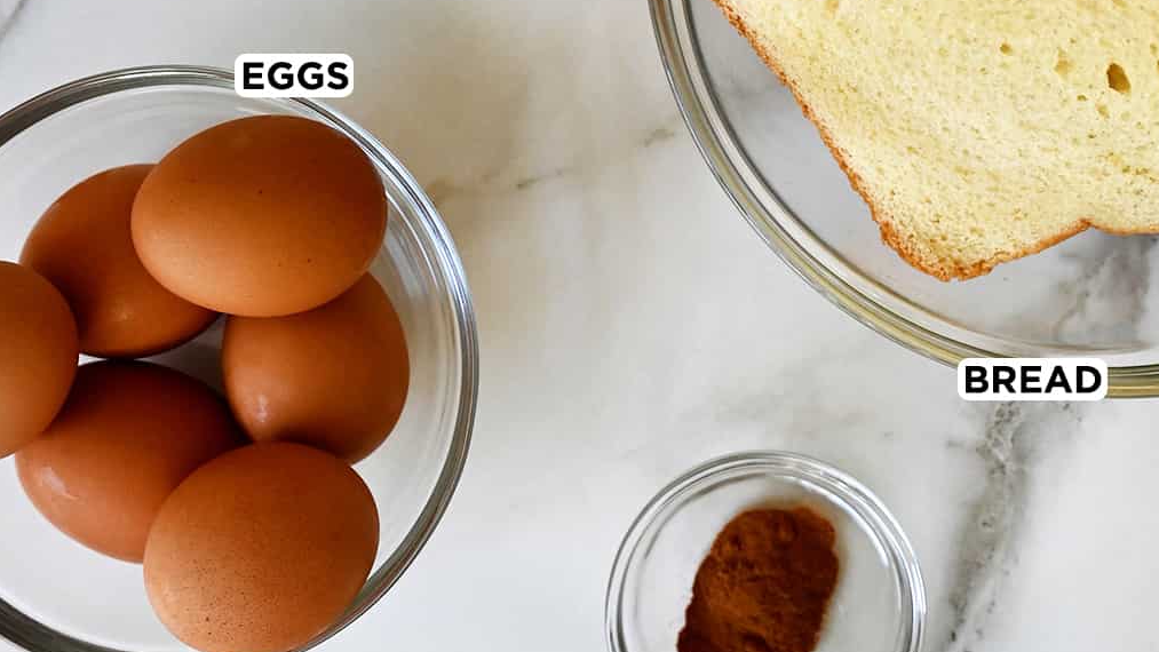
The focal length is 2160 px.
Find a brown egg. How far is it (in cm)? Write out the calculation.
Position in the image: (260, 216)
Endpoints: (132, 231), (387, 201)
Apparent size = √((387 − 132)² + (231 − 201)²) = 257 px
Actual size ≈ 5.2 cm
Distance = focal length × actual size ÷ apparent size = 2160 × 5.2 ÷ 257 = 43.7 cm
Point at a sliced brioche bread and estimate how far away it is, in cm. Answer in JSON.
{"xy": [989, 32], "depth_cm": 45.3}
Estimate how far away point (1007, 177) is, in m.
0.478
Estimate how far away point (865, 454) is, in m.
0.522
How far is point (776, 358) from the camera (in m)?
0.519
